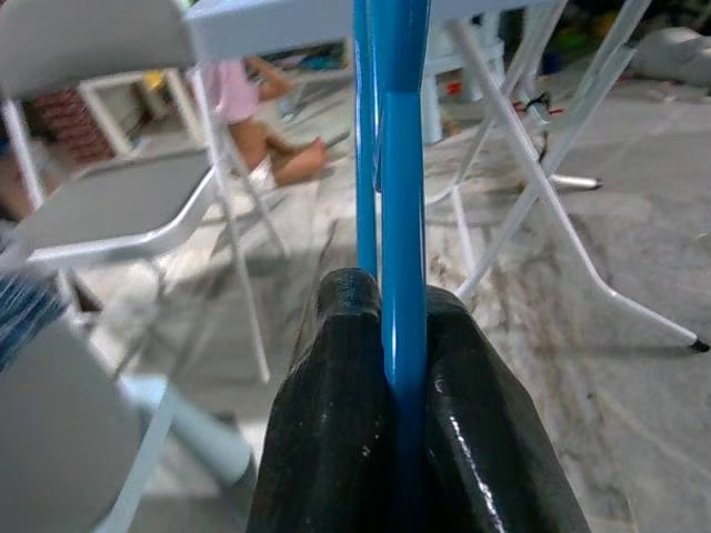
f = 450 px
> Pixel (612, 375) — depth?
[A] 85.9 centimeters [B] 320.9 centimeters [C] 166.1 centimeters
[A]
> How far does pixel (353, 353) sit from pixel (130, 414)?
[A] 193.1 centimeters [B] 137.2 centimeters [C] 69.2 centimeters [D] 97.4 centimeters
[C]
> Tell me how far into the scene pixel (657, 380) sits, measured from the camera.
[A] 167.5 centimeters [B] 83.7 centimeters [C] 335.4 centimeters
[B]
> Which sits closer to the camera, pixel (167, 283) or pixel (353, 353), in this frame?
[A] pixel (353, 353) [B] pixel (167, 283)
[A]
> Estimate how far pixel (612, 375) lies from pixel (274, 420) in the physical scene.
[A] 95.7 centimeters [B] 48.4 centimeters [C] 68.0 centimeters
[A]
> Could you check which is nearer to the camera, pixel (274, 420) or pixel (130, 414)?
[A] pixel (274, 420) [B] pixel (130, 414)
[A]
> distance camera pixel (633, 328)
[A] 152.1 centimeters [B] 251.7 centimeters [C] 55.5 centimeters [D] 91.9 centimeters
[D]
